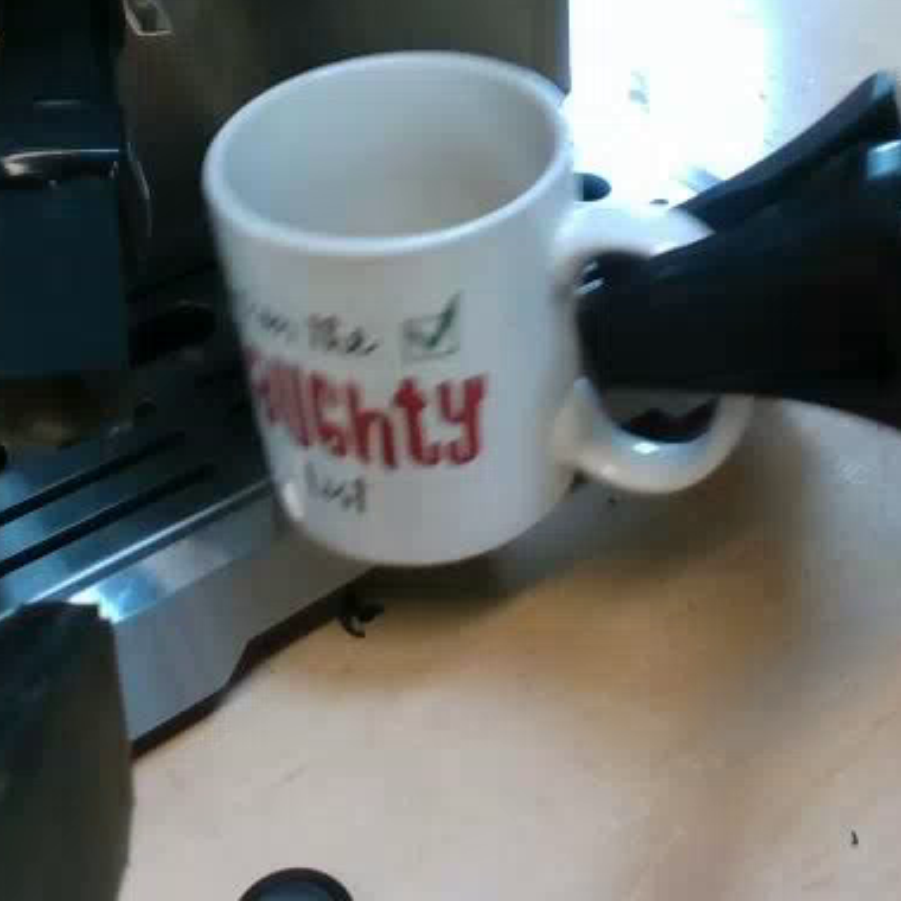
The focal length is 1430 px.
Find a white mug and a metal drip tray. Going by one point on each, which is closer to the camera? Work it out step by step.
White mug: pixel (390, 309), depth ≈ 29.0 cm
Metal drip tray: pixel (10, 475), depth ≈ 37.1 cm
Depths: 29.0 < 37.1
Closer: white mug
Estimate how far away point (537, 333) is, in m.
0.308
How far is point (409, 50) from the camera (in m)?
0.479
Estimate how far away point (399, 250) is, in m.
0.280
